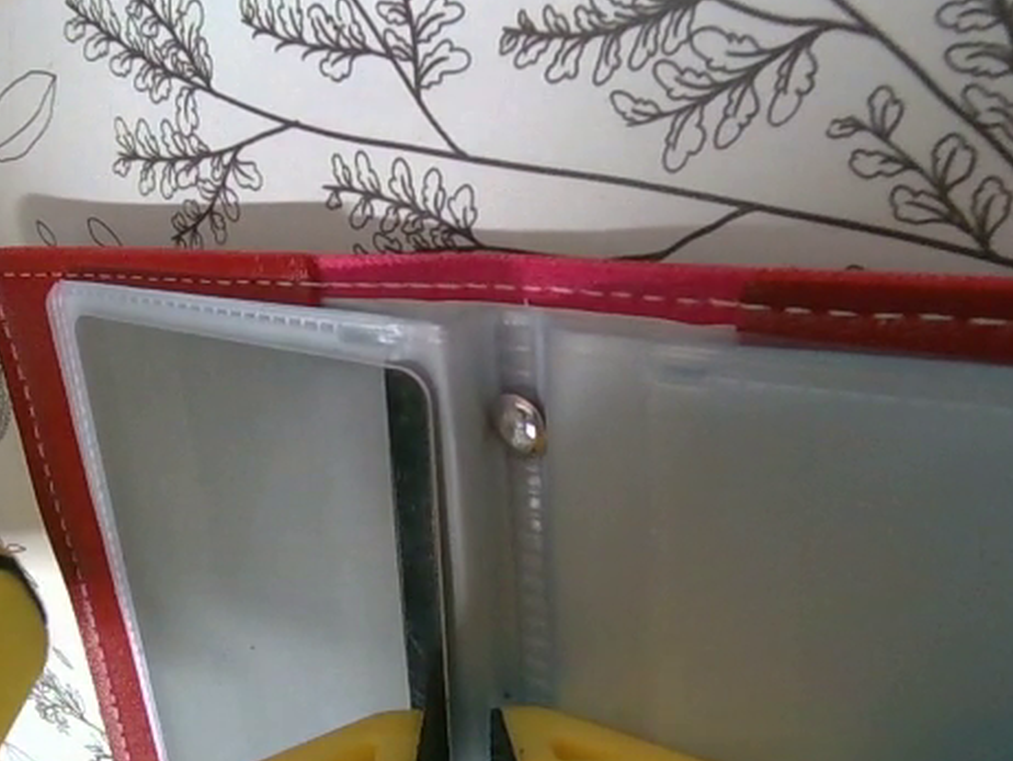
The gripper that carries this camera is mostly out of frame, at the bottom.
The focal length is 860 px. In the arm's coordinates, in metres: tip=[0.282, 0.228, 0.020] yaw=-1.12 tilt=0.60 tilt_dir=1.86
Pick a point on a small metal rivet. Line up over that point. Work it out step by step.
Small metal rivet: at (516, 422)
Where the gripper would land: (464, 746)
Gap right in the picture: about 0.005 m
Gap up in the picture: about 0.038 m
Picture right, in the arm's axes = (cos(yaw), sin(yaw)) = (cos(-1.12), sin(-1.12)) = (0.436, -0.900)
Picture up, in the arm's axes = (-sin(yaw), cos(yaw)) = (0.900, 0.436)
Move = gap right * picture right + gap up * picture up = 0.005 * (0.436, -0.900) + 0.038 * (0.900, 0.436) = (0.036, 0.012) m
Target = tip + move = (0.282, 0.228) + (0.036, 0.012) = (0.318, 0.240) m
Length of the move = sqrt(0.036^2 + 0.012^2) = 0.038 m
Lined up before moving (within 0.02 m)? 0.038 >= 0.02, so no
